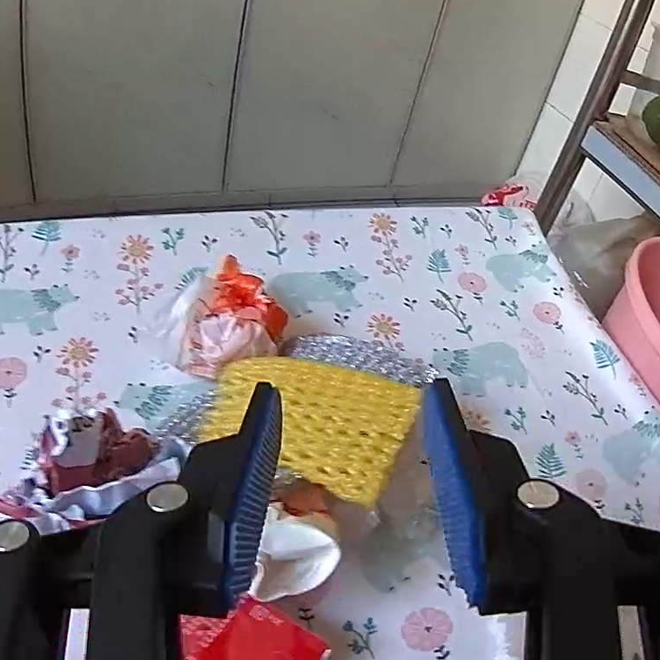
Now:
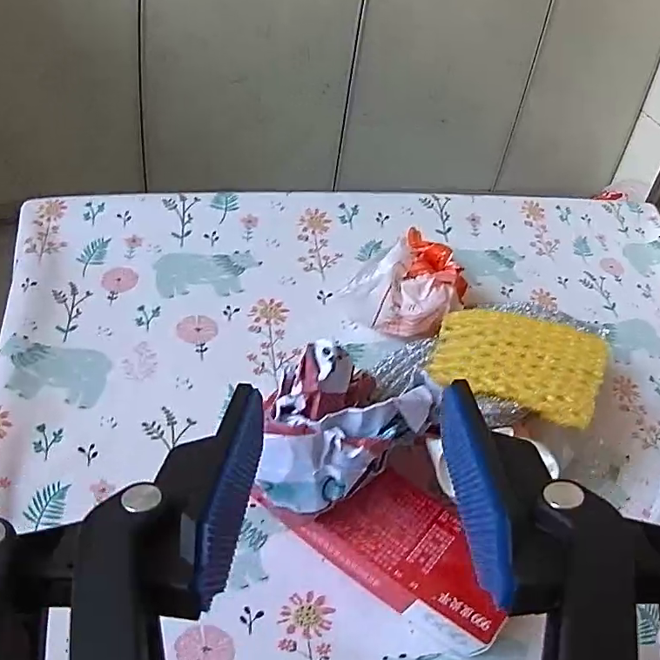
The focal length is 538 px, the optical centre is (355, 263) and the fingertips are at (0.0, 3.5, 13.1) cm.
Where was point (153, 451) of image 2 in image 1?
out of view
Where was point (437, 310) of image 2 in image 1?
[240, 352]
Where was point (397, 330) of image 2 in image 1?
[203, 372]
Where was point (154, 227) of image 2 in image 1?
out of view
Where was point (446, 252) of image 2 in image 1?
[256, 284]
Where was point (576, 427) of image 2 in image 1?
[360, 502]
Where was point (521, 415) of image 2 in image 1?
[298, 487]
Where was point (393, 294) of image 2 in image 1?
[191, 336]
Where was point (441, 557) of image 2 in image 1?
[219, 634]
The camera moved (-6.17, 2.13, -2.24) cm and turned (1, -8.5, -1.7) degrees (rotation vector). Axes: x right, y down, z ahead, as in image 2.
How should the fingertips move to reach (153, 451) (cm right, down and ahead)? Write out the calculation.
Same point in image 1: out of view, so can't triangulate
Estimated depth ≈ 22.2 cm
Right of the camera ≈ -9.2 cm
Down from the camera ≈ 8.6 cm
From the fingertips = (right, down, depth) - fingertips = (-9.2, 8.6, 22.2) - (0.0, 3.5, 13.1) = (-9.2, 5.1, 9.1) cm
Is that point where the fingertips would close? no
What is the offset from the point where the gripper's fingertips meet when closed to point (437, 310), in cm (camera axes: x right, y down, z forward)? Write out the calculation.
Same point in image 1: (240, 352)
Lens distortion: small
Corrected for the turn = (240, 352) rotated by (-1, 8.5, 1.7) degrees = (319, 358)
Disparity in x = 319 - 437 = -118 px
Pixels from centre = 319 - 355 = -36 px
Depth = (focal length * move right - pixels from centre * move ahead) / disparity = (538 * (-6.17) - (-36) * (-2.24)) / (-118) = (-3319.46 - 80.64) / (-118) = -3400.1 / (-118) = 28.8 cm
Right of the camera = (x - centre x) * depth / focal length = (437 - 355) * 28.8 / 538 = 4.4 cm
Down from the camera = (y - centre y) * depth / focal length = (310 - 263) * 28.8 / 538 = 2.5 cm
From the fingertips = (right, down, depth) - fingertips = (4.4, 2.5, 28.8) - (0.0, 3.5, 13.1) = (4.4, -1.0, 15.7) cm
Is that point where the fingertips would close? no
